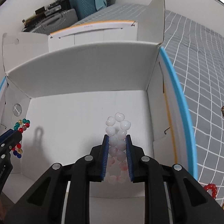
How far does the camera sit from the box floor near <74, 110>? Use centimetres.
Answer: About 21.9 centimetres.
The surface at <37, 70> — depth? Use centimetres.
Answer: About 16.1 centimetres.
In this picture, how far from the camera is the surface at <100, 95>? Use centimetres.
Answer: About 22.8 centimetres.
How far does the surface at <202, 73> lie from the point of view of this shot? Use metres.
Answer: About 0.251 metres.
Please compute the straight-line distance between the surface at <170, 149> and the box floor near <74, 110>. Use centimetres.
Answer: About 19.3 centimetres.
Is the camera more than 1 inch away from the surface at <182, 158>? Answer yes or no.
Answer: Yes.
